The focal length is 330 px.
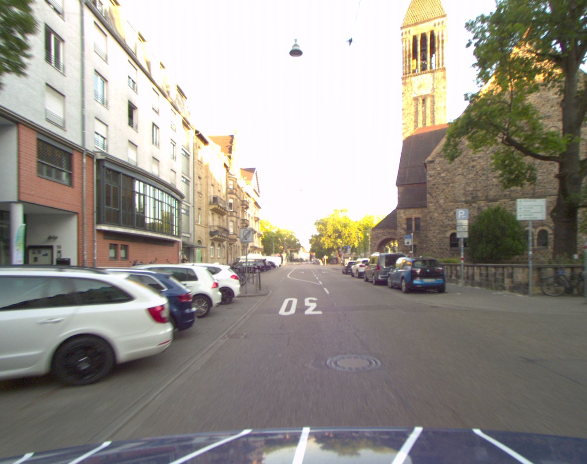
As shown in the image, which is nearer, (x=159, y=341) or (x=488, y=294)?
(x=159, y=341)

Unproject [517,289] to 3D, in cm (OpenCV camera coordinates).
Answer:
(842, 215, 1191)

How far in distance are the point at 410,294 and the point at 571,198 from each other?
27.0 ft

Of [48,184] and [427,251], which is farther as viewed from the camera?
[427,251]

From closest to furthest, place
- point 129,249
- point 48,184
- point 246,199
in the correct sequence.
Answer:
point 48,184
point 129,249
point 246,199

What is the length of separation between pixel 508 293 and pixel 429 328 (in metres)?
7.48

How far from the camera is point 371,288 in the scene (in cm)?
1813

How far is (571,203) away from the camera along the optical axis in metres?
14.4

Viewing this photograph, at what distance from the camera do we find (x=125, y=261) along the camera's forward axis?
2246 cm

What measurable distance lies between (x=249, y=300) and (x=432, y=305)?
23.9 ft

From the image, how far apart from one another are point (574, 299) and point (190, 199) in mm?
33295

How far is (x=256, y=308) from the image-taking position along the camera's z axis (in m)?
11.9

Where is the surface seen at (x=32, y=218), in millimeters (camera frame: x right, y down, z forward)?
(-13745, -613, 18313)

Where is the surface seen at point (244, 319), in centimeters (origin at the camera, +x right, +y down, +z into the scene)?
(-143, 262, 976)

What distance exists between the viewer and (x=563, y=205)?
1545cm

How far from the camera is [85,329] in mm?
4110

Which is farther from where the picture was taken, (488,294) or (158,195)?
(158,195)

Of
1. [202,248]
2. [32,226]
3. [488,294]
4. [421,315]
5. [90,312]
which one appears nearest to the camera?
[90,312]

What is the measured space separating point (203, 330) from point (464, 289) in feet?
41.1

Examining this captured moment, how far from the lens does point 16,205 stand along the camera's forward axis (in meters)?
14.7

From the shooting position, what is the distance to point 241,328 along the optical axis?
8.47 m

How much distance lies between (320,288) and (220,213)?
29.3 m

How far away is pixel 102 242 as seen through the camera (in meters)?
20.2
